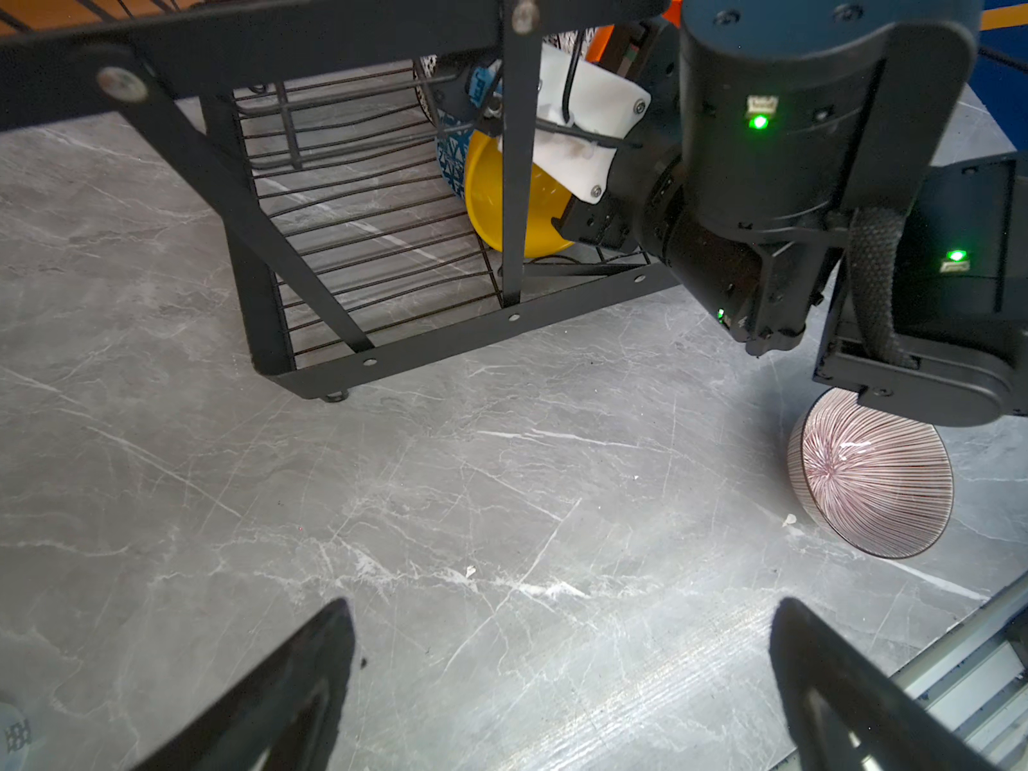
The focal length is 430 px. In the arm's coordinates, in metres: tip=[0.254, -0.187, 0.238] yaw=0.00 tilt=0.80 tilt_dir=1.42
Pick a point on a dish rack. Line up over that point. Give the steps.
Dish rack: pixel (372, 284)
Spot straight below the gripper: (522, 558)
Offset right in the picture ~ -0.123 m
Offset up in the picture ~ 0.190 m
Picture right, in the arm's axes = (cos(yaw), sin(yaw)) = (cos(0.00), sin(0.00)) = (1.000, 0.000)
Picture up, in the arm's axes = (-sin(yaw), cos(yaw)) = (0.000, 1.000)
Move = offset right * picture right + offset up * picture up = -0.123 * (1.000, 0.000) + 0.190 * (0.000, 1.000) = (-0.123, 0.190) m
Goal = tip + move = (0.254, -0.187) + (-0.123, 0.190) = (0.131, 0.003) m
Length of the move = sqrt((-0.123)**2 + 0.190**2) = 0.226 m
Lined up already (within 0.02 m)? 0.226 >= 0.02, so no
